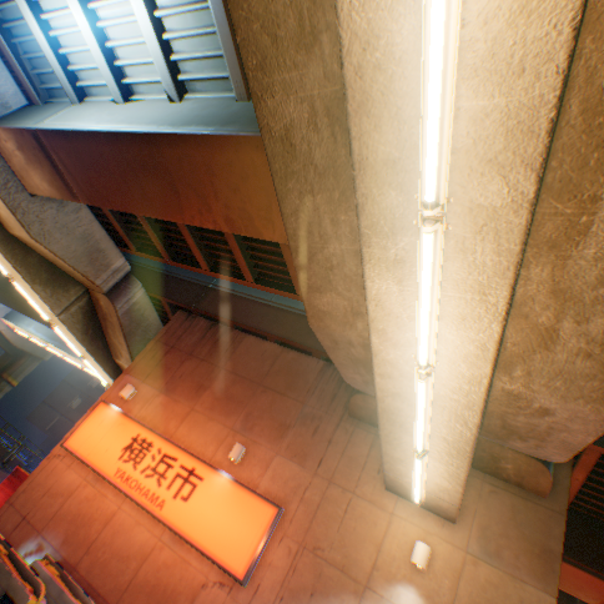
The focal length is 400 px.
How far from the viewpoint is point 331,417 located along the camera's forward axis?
1093cm

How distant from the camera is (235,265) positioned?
12.2m

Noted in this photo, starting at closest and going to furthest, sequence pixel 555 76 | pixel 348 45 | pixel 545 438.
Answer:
1. pixel 555 76
2. pixel 348 45
3. pixel 545 438

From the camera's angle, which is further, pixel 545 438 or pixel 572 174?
pixel 545 438

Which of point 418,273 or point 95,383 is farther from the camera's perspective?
point 95,383

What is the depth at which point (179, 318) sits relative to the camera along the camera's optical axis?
47.6 ft

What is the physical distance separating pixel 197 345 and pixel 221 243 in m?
3.98

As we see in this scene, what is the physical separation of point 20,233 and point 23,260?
1.34 metres

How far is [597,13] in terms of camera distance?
275cm

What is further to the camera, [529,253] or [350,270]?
[350,270]

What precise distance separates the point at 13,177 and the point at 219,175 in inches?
309

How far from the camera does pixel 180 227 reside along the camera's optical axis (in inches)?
440

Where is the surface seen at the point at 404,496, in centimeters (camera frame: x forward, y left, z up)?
(923, -221, -423)

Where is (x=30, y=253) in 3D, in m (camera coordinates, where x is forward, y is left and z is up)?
(12.85, 9.31, 1.65)

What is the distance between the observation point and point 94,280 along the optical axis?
44.9ft

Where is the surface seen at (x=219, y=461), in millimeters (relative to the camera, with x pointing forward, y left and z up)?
(10587, 2225, -4154)

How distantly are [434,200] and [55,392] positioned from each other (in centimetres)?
5277

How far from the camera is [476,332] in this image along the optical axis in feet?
15.0

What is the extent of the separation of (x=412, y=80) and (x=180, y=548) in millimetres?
10345

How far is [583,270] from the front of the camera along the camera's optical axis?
163 inches

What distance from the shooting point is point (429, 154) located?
3188mm

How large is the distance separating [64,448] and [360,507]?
28.3ft

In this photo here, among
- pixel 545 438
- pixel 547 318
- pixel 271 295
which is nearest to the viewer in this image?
pixel 547 318
